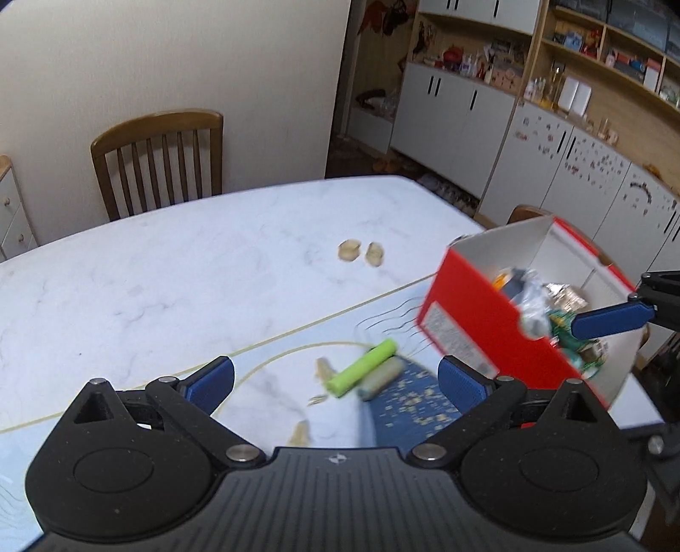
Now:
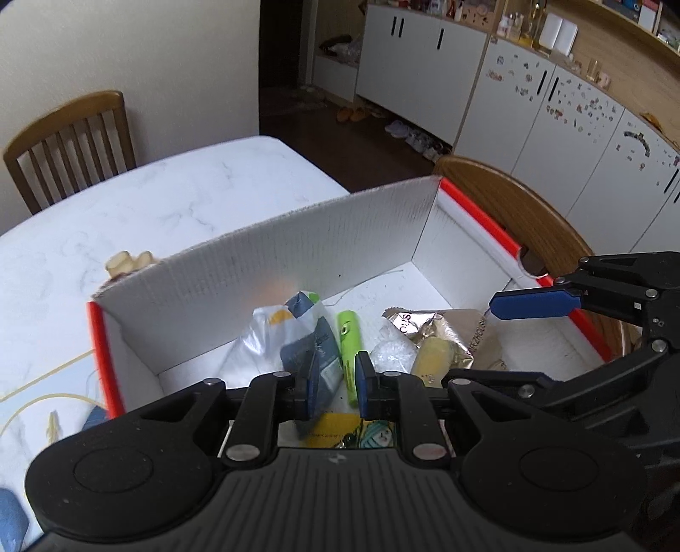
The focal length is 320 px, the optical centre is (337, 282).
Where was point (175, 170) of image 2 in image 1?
[345, 190]
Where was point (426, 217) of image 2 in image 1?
[543, 239]
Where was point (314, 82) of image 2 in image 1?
[349, 132]
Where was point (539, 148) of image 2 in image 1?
[557, 201]
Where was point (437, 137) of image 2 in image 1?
[466, 191]
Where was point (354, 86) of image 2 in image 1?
[389, 139]
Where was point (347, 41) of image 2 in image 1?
[382, 96]
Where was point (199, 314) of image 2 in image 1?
hidden
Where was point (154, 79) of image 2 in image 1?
[246, 109]
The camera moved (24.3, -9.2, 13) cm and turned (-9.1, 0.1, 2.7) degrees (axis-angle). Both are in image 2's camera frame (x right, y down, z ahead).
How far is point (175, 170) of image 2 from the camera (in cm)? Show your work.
Match in image 1: (345, 190)
Lens distortion: too large to triangulate
Estimated depth: about 40.6 cm
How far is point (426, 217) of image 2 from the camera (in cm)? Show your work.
Match in image 1: (543, 239)
Lens distortion: too large to triangulate
Estimated depth: about 28.8 cm
